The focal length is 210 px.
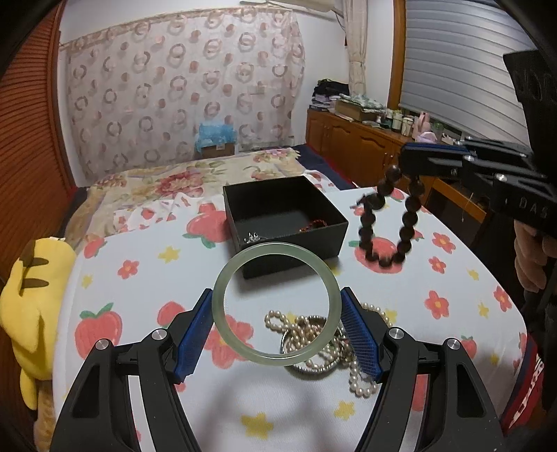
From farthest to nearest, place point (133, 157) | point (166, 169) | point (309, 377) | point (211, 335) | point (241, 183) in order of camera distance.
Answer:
point (133, 157) → point (166, 169) → point (241, 183) → point (211, 335) → point (309, 377)

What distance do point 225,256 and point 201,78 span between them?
1.945 metres

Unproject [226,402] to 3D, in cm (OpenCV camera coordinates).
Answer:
(-4.4, 14.1, 13.9)

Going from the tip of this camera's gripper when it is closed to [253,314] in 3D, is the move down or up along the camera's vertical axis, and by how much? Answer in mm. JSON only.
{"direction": "down", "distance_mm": 46}

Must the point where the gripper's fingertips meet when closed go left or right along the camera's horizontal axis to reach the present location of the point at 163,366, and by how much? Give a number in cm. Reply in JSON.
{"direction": "left", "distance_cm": 4.0}

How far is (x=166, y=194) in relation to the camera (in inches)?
37.50

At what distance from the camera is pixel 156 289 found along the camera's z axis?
0.223 m

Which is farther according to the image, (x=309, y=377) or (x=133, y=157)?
(x=133, y=157)

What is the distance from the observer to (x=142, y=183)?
1022 millimetres

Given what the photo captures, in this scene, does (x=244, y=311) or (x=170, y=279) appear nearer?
(x=244, y=311)

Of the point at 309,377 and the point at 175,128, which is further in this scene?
the point at 175,128

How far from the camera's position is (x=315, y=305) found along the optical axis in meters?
0.221

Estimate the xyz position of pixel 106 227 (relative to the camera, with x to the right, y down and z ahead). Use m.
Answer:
(-0.709, -0.036, 0.673)

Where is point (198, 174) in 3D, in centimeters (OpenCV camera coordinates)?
(-44.3, -34.5, 109.9)

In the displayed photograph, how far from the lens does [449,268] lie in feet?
0.862

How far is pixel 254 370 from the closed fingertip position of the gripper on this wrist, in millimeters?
94

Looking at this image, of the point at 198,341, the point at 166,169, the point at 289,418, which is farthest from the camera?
the point at 166,169

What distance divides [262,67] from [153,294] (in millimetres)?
2119

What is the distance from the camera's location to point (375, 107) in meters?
1.382

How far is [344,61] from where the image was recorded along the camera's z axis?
168.9cm

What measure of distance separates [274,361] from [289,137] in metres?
2.272

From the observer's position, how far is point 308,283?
0.244 metres

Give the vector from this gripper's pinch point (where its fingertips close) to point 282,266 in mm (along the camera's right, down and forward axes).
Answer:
(5, 1, 121)

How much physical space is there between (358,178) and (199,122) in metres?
1.516

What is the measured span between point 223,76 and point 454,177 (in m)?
2.088

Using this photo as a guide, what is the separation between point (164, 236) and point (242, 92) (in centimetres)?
193.1

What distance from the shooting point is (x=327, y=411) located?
134mm
